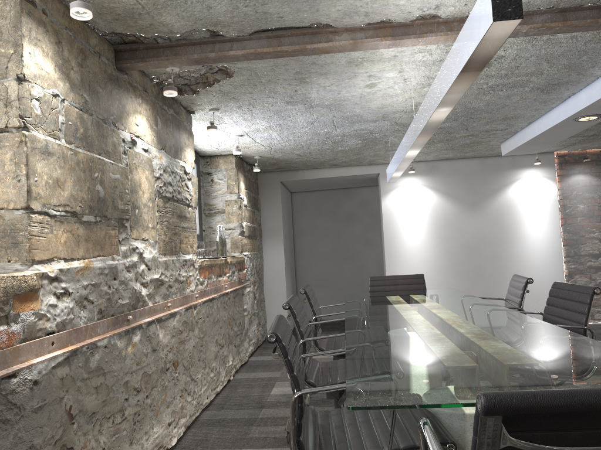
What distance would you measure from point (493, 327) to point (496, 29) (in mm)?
1404

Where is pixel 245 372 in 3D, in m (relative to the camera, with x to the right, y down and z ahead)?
(-0.51, 1.36, 4.81)

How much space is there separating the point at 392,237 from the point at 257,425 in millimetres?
3809

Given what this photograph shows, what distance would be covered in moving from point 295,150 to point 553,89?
101 inches

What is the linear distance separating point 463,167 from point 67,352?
5712 mm

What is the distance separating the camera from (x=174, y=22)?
7.66 ft

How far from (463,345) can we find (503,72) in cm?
208

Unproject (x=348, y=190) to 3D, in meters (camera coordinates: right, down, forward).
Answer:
(0.75, -0.54, 8.08)

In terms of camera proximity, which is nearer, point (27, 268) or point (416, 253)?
point (27, 268)

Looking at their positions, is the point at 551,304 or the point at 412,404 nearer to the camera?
the point at 412,404

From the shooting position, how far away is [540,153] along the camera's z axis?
653 centimetres

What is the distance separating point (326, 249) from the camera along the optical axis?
26.5 ft

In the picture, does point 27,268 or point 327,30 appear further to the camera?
point 327,30

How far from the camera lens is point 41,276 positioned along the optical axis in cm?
178

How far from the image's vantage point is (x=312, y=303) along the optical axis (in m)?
3.54

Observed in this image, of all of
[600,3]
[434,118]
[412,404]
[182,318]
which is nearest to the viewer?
[412,404]

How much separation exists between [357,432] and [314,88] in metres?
2.26

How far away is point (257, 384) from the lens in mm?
4333

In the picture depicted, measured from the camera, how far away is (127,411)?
244cm

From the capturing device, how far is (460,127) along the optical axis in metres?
4.81

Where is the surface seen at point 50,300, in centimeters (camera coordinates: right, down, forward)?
(-89, 27, 184)

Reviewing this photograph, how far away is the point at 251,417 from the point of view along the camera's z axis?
3474mm

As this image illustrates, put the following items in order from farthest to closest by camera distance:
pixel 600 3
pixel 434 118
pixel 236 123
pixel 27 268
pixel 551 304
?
pixel 236 123, pixel 551 304, pixel 600 3, pixel 434 118, pixel 27 268
